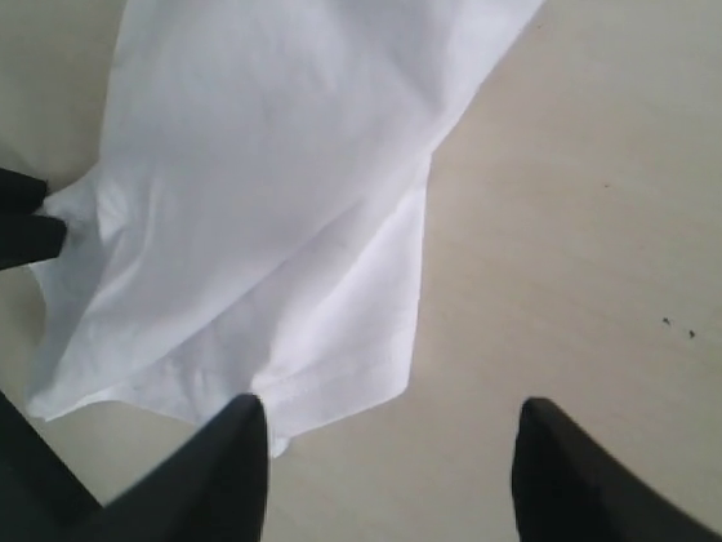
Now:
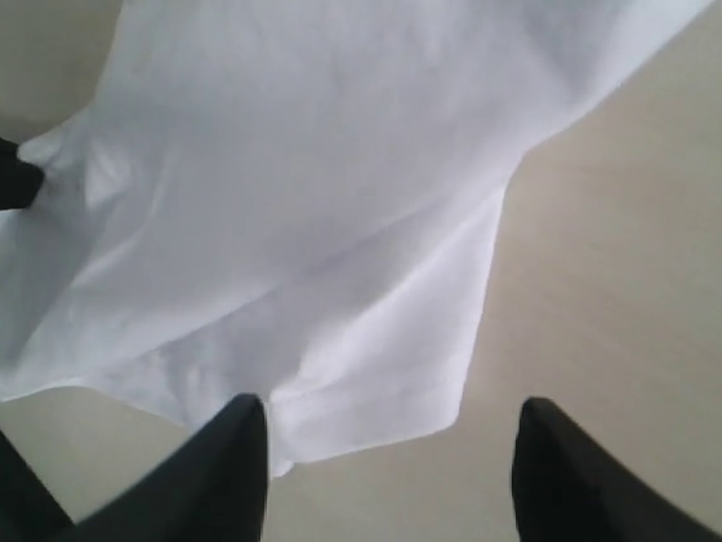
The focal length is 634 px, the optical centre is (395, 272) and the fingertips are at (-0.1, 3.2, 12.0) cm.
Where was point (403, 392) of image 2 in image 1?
[360, 369]
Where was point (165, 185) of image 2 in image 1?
[156, 210]
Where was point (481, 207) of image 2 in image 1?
[399, 206]
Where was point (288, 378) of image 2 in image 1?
[263, 366]
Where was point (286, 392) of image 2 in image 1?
[265, 379]
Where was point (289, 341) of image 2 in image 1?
[263, 335]
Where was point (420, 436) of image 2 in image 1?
[378, 405]
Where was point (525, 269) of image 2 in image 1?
[449, 257]
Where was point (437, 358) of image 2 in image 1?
[384, 337]
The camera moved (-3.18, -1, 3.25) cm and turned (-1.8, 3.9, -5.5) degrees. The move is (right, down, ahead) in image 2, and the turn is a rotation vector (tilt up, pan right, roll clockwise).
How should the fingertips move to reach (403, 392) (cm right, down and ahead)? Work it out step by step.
Same point in image 1: (360, 369)
Lens distortion: small
Corrected for the turn = (360, 369) rotated by (1.8, -3.9, 5.5) degrees = (309, 343)
Disparity in x = 309 − 403 = -94 px
Pixels from centre = 309 − 395 = -86 px
Depth = (focal length × move right − pixels from centre × move ahead) ÷ disparity = (634 × (-3.18) − (-86) × 3.25) ÷ (-94) = (-2016.12 − (-279.5)) ÷ (-94) = -1736.62 ÷ (-94) = 18.5 cm
Right of the camera = (x − centre x) × depth ÷ focal length = (403 − 395) × 18.5 ÷ 634 = 0.2 cm
Down from the camera = (y − centre y) × depth ÷ focal length = (392 − 272) × 18.5 ÷ 634 = 3.5 cm
Offset = (right, down, depth) − fingertips = (0.2, 3.5, 18.5) − (-0.1, 3.2, 12.0) = (0.3, 0.3, 6.5) cm
Between the fingers? no
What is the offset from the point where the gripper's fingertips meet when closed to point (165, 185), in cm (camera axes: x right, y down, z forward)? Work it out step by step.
Same point in image 1: (156, 210)
Lens distortion: small
Corrected for the turn = (156, 210) rotated by (1.8, -3.9, 5.5) degrees = (113, 162)
Disparity in x = 113 − 165 = -52 px
Pixels from centre = 113 − 395 = -282 px
Depth = (focal length × move right − pixels from centre × move ahead) ÷ disparity = (634 × (-3.18) − (-282) × 3.25) ÷ (-52) = (-2016.12 − (-916.5)) ÷ (-52) = -1099.62 ÷ (-52) = 21.1 cm
Right of the camera = (x − centre x) × depth ÷ focal length = (165 − 395) × 21.1 ÷ 634 = -7.7 cm
Down from the camera = (y − centre y) × depth ÷ focal length = (185 − 272) × 21.1 ÷ 634 = -2.9 cm
Offset = (right, down, depth) − fingertips = (-7.7, -2.9, 21.1) − (-0.1, 3.2, 12.0) = (-7.6, -6.1, 9.1) cm
Between the fingers? no
